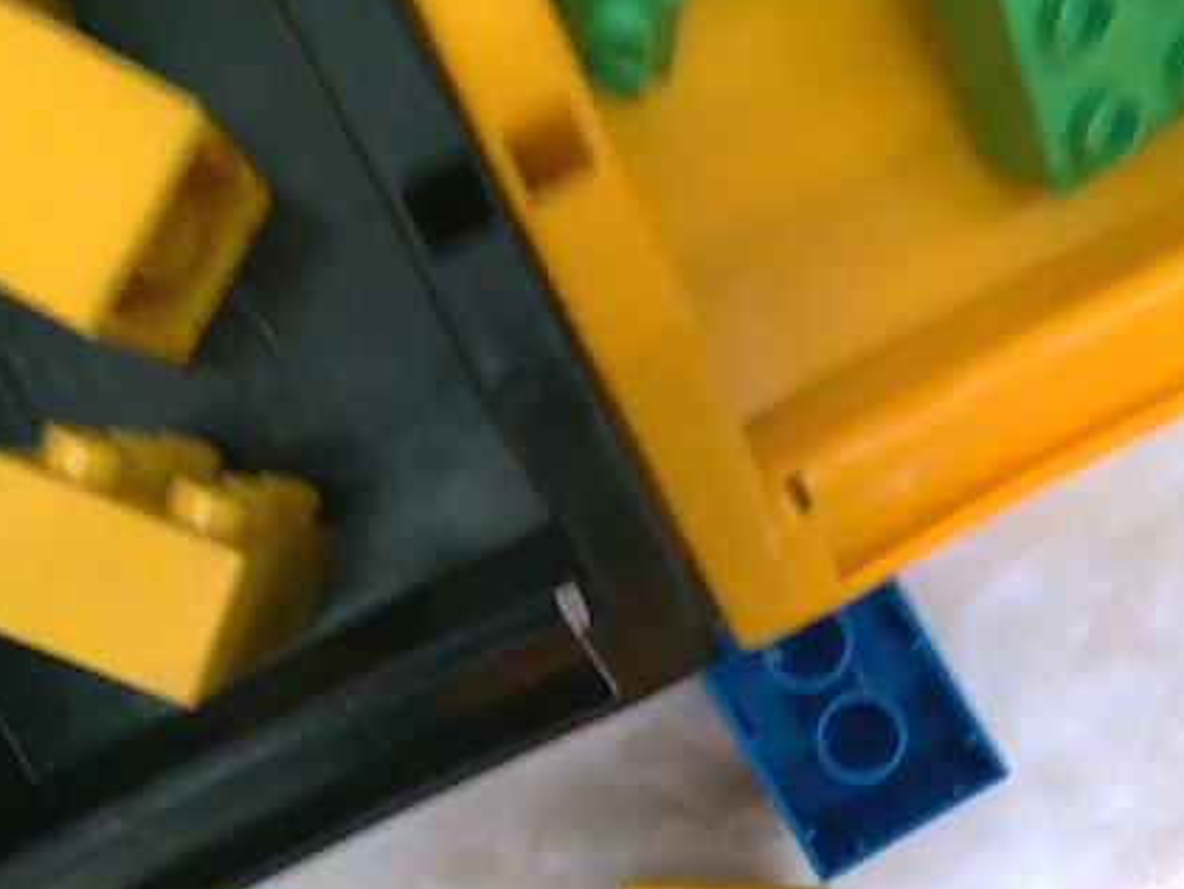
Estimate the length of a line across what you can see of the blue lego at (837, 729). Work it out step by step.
True size ≈ 3.1 cm
Edges: (759, 776), (943, 668)
Apparent size = √((943 − 759)² + (776 − 668)²) = 213 px
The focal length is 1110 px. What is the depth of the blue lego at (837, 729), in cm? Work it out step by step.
Distance = focal length × true size ÷ apparent size = 1110 × 3.1 ÷ 213 = 16.2 cm
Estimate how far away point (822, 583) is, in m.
0.140
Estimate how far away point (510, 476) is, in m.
0.173
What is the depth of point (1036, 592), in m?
0.180
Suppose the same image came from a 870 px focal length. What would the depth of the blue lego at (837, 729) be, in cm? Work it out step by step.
Distance = focal length × true size ÷ apparent size = 870 × 3.1 ÷ 213 = 12.7 cm
